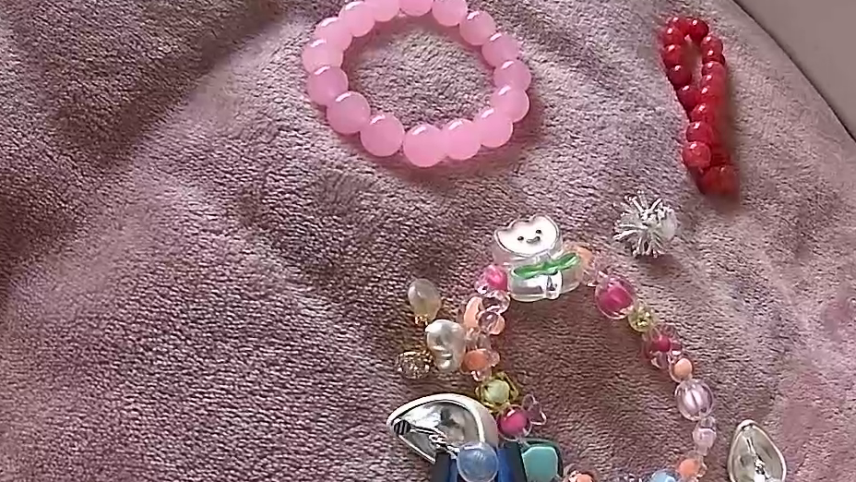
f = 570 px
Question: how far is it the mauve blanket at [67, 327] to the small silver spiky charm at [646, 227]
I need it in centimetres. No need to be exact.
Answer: 16 centimetres

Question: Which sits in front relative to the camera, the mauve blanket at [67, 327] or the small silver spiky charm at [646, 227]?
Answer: the mauve blanket

